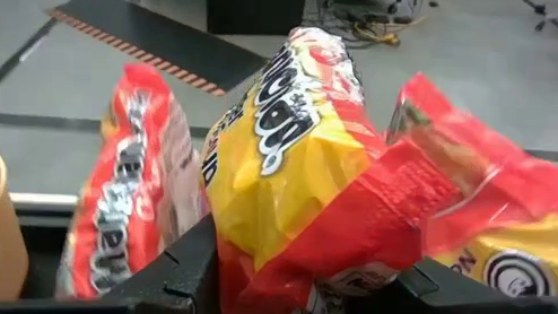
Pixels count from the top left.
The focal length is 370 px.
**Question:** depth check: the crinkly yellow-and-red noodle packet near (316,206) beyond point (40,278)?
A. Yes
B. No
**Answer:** B. No

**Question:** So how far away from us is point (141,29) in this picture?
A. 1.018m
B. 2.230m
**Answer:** B. 2.230m

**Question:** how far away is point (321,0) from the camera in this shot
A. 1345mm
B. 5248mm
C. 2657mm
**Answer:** C. 2657mm

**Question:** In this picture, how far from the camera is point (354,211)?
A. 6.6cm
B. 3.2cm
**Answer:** A. 6.6cm

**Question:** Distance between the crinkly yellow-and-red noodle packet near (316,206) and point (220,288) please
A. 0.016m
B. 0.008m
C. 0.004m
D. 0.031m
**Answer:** D. 0.031m

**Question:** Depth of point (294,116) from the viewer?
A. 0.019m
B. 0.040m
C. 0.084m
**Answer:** C. 0.084m

